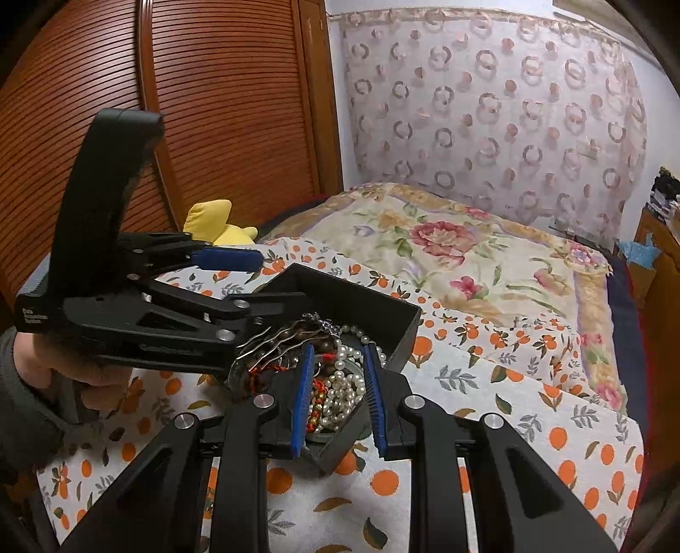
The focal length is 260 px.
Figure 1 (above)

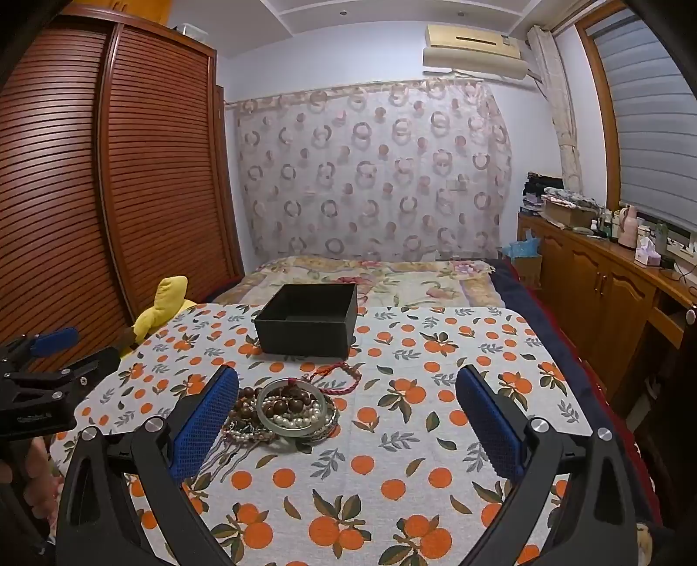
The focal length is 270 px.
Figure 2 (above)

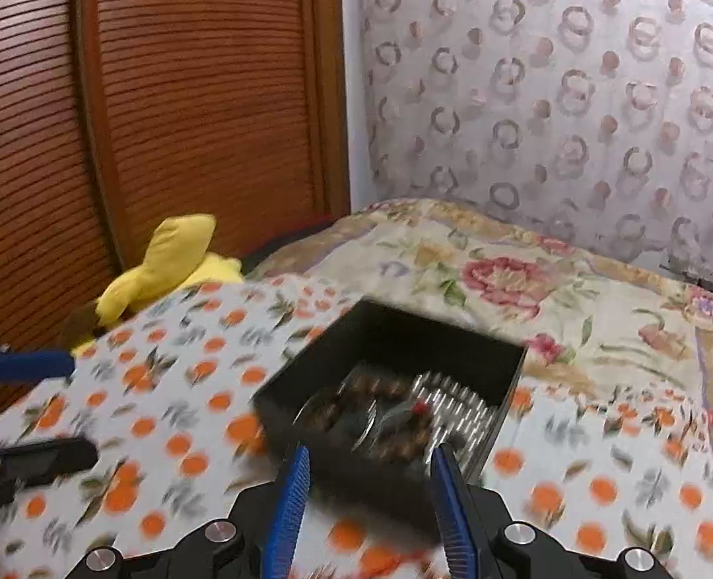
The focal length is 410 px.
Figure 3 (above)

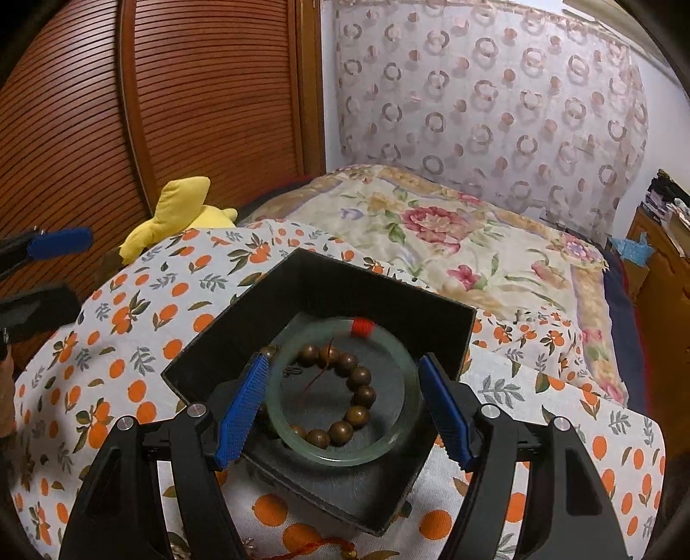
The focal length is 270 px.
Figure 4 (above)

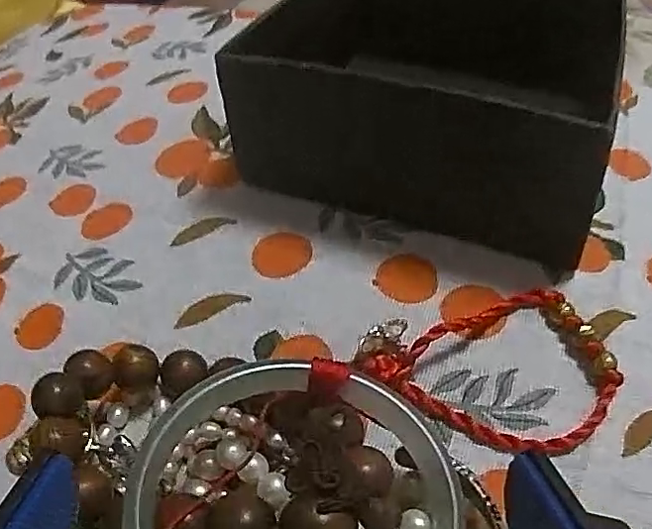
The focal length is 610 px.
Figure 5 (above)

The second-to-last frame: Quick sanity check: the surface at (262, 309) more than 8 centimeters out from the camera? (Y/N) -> Y
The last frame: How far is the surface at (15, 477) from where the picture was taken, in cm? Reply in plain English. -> The distance from the camera to the surface at (15, 477) is 15.2 centimeters.
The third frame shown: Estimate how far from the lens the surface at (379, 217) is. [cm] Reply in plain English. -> The surface at (379, 217) has a depth from the camera of 130.4 centimeters.
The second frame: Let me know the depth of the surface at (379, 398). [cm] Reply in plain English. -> Relative to the camera, the surface at (379, 398) sits at a depth of 28.3 centimeters.
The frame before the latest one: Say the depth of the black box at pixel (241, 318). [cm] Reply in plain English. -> Looking through the camera, the black box at pixel (241, 318) is about 15.6 centimeters away.
